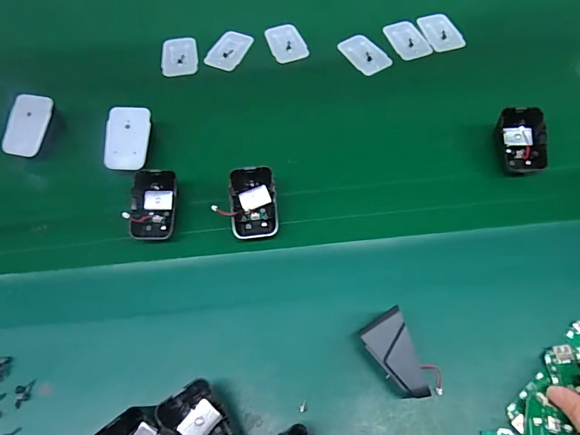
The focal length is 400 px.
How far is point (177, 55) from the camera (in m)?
0.534
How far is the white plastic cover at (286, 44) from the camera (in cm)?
54.3
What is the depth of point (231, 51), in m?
0.536
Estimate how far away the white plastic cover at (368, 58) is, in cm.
52.9
